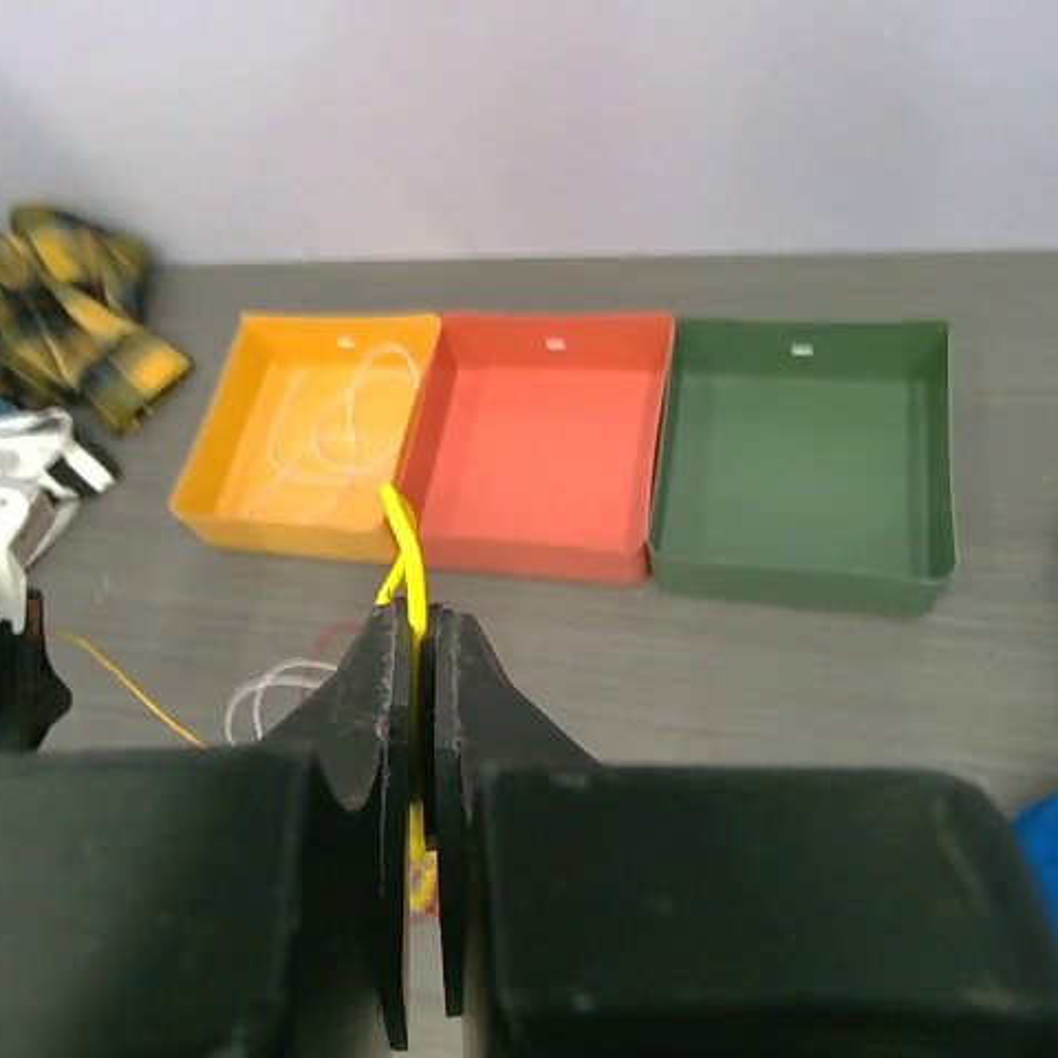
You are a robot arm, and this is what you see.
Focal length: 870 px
To turn away from the yellow bin at <228, 492>, should the wrist camera pan right or left?
(A) right
(B) left
Answer: (A) right
Would a small pan to the left move the yellow bin at <228, 492> closer to the edge of the picture?
(A) yes
(B) no
Answer: (B) no
